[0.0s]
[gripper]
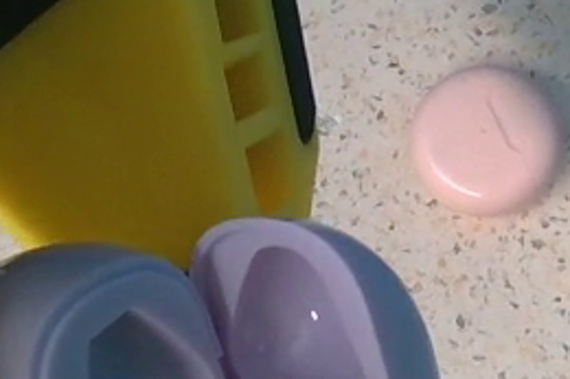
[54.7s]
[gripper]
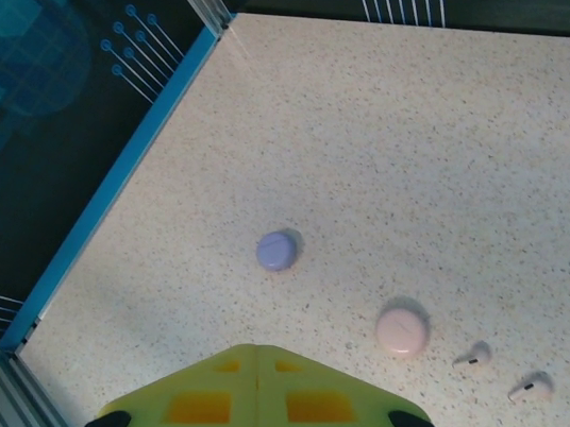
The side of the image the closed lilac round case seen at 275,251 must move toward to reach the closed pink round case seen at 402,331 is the right.
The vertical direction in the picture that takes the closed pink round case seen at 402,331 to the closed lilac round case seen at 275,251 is up.
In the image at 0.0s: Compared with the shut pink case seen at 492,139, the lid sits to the left in the photo.
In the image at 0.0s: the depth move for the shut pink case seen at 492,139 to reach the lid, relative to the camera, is closer
